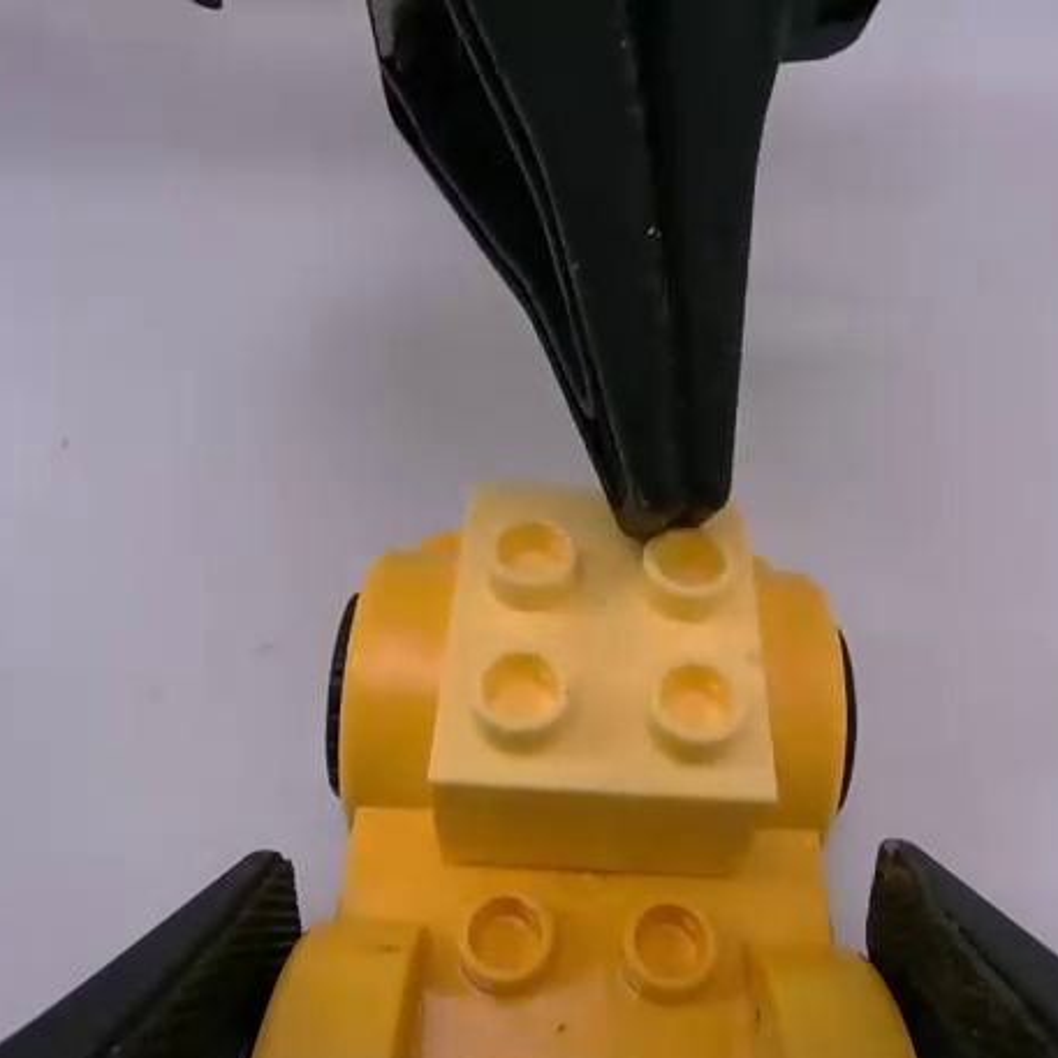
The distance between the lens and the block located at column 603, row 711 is 9 centimetres.
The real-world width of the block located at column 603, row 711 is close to 3 centimetres.
